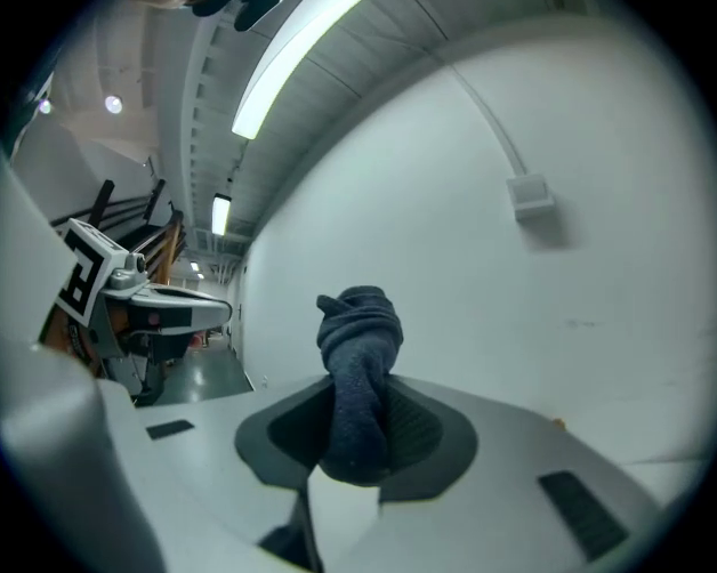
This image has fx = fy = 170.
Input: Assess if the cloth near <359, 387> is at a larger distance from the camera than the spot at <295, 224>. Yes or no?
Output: no
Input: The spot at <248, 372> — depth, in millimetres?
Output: Looks like 1950 mm.
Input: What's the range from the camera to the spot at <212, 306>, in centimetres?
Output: Maybe 15.3 cm.
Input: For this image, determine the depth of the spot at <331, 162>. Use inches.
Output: Roughly 37.2 in.
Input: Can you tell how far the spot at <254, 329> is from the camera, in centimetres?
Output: About 180.9 cm.
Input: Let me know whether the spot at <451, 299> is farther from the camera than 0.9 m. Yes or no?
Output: no
